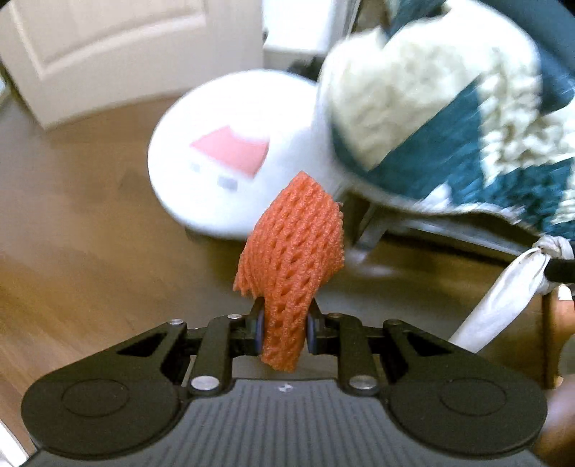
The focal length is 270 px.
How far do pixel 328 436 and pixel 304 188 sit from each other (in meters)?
0.118

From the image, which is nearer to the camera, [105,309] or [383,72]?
[383,72]

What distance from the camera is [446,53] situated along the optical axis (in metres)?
0.119

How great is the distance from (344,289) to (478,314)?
0.276 m

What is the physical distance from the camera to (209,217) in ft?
0.892

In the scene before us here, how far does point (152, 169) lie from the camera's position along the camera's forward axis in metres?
0.292

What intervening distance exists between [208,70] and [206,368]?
0.690m

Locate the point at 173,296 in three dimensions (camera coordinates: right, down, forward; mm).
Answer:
(-181, 97, 404)

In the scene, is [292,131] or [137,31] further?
[137,31]

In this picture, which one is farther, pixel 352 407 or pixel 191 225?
pixel 191 225

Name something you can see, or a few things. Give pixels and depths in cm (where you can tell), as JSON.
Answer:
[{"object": "orange foam fruit net", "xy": [295, 259]}, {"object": "round white stool", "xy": [230, 155], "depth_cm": 30.3}, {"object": "white door", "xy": [108, 47], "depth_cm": 42.3}, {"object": "wooden floor", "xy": [72, 234], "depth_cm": 44.0}]

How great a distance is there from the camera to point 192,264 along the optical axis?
428mm

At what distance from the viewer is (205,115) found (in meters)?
0.329

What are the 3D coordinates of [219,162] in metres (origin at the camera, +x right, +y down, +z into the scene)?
(-0.075, -0.087, 0.298)

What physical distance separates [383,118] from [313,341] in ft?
0.506

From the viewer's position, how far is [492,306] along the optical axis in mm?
144

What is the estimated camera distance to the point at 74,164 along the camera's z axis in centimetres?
51.7

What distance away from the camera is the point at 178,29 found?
43.8 cm
